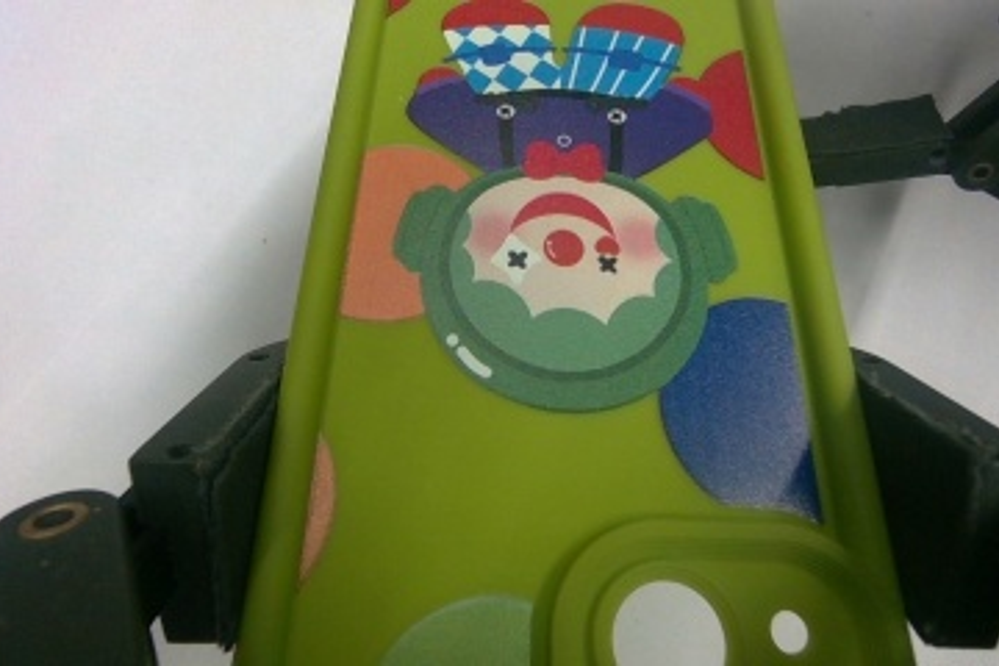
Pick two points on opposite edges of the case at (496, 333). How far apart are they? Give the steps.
Real span ~ 7.0 cm
Opposite edges: (292, 333), (844, 333)
Apparent span = 844 - 292 = 552 px
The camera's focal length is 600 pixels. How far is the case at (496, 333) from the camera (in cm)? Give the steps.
Distance = focal length * real span / apparent span = 600 * 7.0 / 552 = 7.6 cm
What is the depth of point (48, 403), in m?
0.160
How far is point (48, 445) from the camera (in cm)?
15.7
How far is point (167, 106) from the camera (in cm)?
19.3
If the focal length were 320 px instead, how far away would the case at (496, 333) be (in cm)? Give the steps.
Distance = focal length * real span / apparent span = 320 * 7.0 / 552 = 4.1 cm
